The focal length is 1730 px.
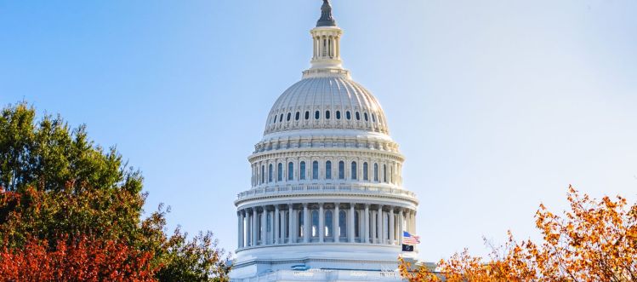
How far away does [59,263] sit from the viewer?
74.0 meters

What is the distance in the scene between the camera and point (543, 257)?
61.8 metres

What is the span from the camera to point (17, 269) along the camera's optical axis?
232ft

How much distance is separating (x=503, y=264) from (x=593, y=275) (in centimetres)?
538

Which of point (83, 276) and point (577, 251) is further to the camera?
point (83, 276)

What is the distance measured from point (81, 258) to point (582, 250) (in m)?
23.3

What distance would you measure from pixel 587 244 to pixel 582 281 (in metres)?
5.93

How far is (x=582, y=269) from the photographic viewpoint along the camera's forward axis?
60.9 meters

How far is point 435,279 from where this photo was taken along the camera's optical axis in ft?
225

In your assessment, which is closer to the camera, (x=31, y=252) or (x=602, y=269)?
(x=602, y=269)

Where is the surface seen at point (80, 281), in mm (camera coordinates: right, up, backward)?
(-9931, -5852, -72188)

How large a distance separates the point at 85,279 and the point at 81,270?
140cm

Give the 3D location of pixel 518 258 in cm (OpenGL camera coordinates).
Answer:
(730, -429, -6325)

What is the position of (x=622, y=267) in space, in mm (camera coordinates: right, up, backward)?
(10414, -4347, -59375)

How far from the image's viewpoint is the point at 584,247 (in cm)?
5969

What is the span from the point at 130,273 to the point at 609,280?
88.8 feet

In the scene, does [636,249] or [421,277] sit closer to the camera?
[636,249]

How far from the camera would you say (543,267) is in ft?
205

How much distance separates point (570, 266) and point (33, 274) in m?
22.9

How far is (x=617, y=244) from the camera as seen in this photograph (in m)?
58.8

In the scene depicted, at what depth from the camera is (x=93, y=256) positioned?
7600 cm
